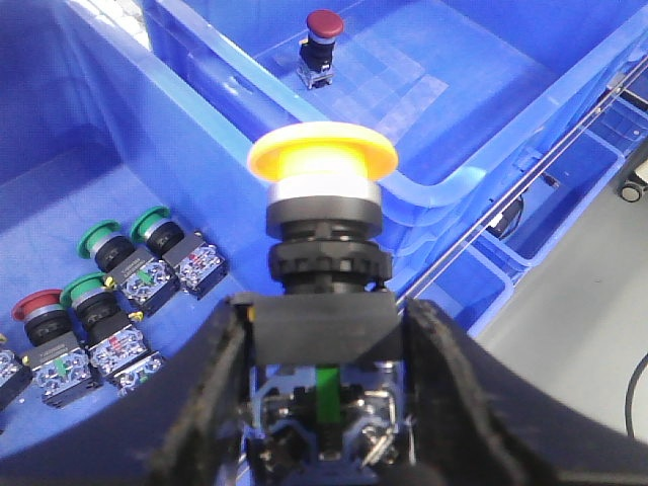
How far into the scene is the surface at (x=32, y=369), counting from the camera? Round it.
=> Looks like 0.34 m.
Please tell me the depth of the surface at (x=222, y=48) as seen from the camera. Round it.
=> It's roughly 0.34 m from the lens.
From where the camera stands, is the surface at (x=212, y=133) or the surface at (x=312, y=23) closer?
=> The nearer one is the surface at (x=212, y=133).
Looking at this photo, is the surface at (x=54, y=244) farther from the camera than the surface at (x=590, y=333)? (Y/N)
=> N
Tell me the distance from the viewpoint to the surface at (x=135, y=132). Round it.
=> Looks like 0.39 m.
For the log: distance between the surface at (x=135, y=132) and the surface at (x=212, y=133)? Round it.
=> approx 0.13 m
